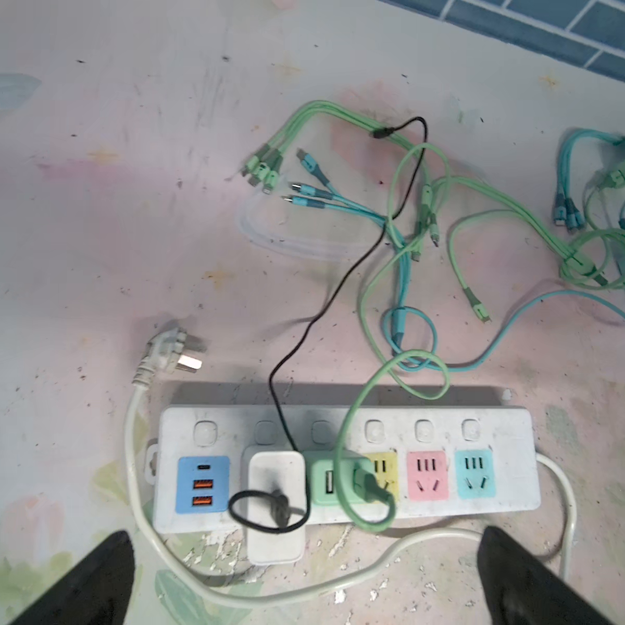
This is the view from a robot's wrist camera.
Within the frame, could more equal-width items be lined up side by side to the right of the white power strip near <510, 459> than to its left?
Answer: no
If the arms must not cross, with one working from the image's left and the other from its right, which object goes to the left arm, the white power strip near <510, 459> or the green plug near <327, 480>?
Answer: the green plug
